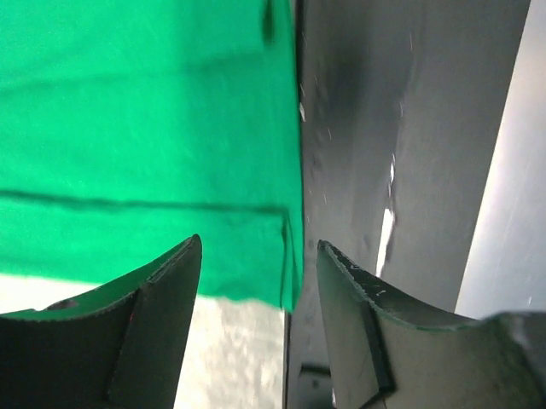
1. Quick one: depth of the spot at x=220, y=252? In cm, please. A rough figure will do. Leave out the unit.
26
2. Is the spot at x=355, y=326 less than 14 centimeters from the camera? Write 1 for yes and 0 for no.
1
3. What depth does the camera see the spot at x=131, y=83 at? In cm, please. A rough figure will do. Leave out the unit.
23
